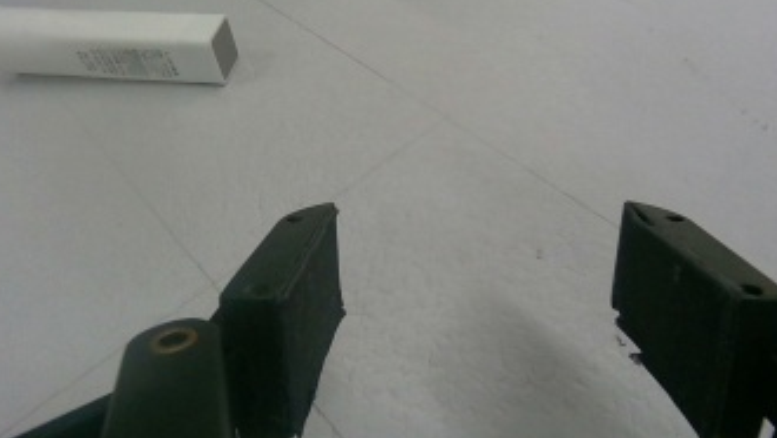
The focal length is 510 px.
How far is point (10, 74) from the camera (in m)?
0.201
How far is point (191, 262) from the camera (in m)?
0.145
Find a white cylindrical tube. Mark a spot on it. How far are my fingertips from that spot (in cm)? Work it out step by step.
Where the fingertips would meet: pixel (472, 241), depth ≈ 11.2 cm
White cylindrical tube: pixel (130, 45), depth ≈ 18.1 cm
Forward = object depth − fingertip depth = 18.1 − 11.2 = 6.9 cm
Right of the fingertips ≈ -11.6 cm
Down from the fingertips ≈ -6.5 cm
Total distance = √(forward² + right² + down²) = √(6.9² + (-11.6)² + (-6.5)²) = 15.0 cm
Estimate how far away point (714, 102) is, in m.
0.181
